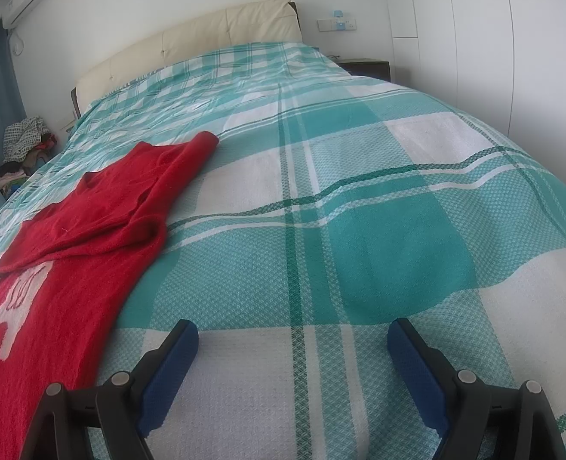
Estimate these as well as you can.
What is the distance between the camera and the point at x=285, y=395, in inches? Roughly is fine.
Depth: 3 in.
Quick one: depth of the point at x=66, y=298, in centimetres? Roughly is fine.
Roughly 14 cm from the viewpoint.
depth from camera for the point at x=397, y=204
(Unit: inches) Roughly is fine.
It's about 6 in away.
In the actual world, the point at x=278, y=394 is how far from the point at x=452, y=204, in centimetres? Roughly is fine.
About 13 cm apart.
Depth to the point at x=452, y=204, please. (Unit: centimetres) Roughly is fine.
I'd estimate 13 cm.
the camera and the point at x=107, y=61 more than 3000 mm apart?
no
